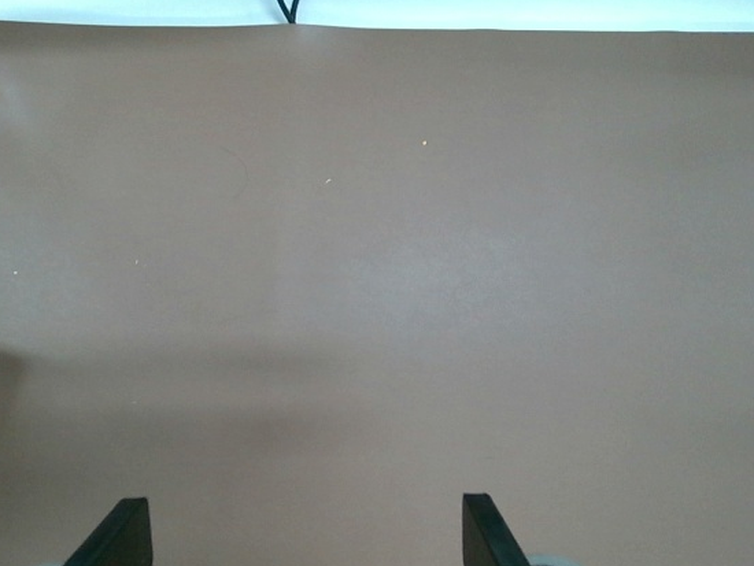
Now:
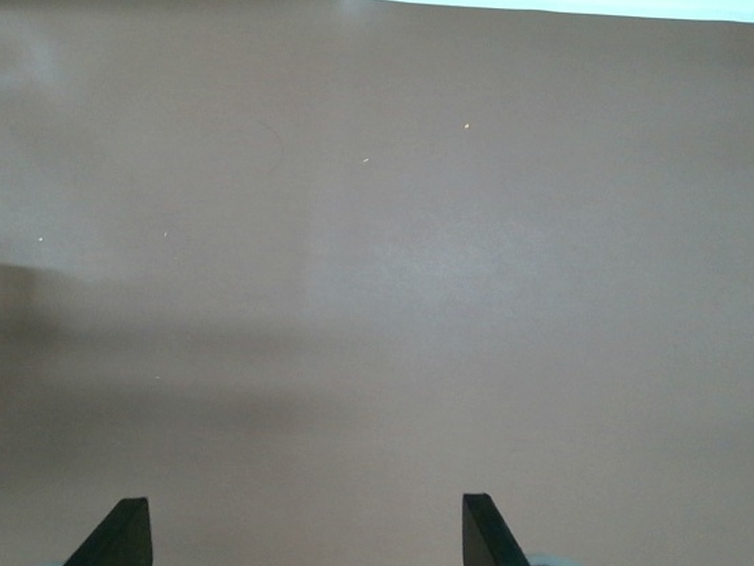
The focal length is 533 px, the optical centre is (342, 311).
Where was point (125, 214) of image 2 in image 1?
[96, 244]
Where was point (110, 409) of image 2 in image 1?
[88, 436]
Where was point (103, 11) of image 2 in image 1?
[68, 51]
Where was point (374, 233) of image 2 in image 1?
[340, 251]
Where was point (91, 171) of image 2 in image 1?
[62, 205]
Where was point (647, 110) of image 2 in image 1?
[599, 119]
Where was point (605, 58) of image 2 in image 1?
[555, 71]
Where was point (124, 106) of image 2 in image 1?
[91, 140]
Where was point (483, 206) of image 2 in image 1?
[445, 219]
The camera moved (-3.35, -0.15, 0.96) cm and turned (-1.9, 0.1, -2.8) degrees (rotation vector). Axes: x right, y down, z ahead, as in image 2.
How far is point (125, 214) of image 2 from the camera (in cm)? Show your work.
Same point in image 1: (96, 244)
Lens distortion: small
Corrected for the turn = (96, 244) rotated by (1.9, -0.1, 2.8) degrees = (98, 214)
Shift in x = 98 - 125 = -27 px
Pixels from centre = 98 - 342 = -244 px
Depth = (focal length * move right - pixels from centre * move ahead) / shift = (533 * (-3.35) - (-244) * 0.96) / (-27) = (-1785.55 - (-234.24)) / (-27) = -1551.31 / (-27) = 57.5 cm
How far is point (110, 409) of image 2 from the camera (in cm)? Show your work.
Same point in image 1: (88, 436)
Lens distortion: small
Corrected for the turn = (88, 436) rotated by (1.9, -0.1, 2.8) degrees = (83, 405)
Shift in x = 83 - 110 = -27 px
Pixels from centre = 83 - 342 = -259 px
Depth = (focal length * move right - pixels from centre * move ahead) / shift = (533 * (-3.35) - (-259) * 0.96) / (-27) = (-1785.55 - (-248.64)) / (-27) = -1536.91 / (-27) = 56.9 cm
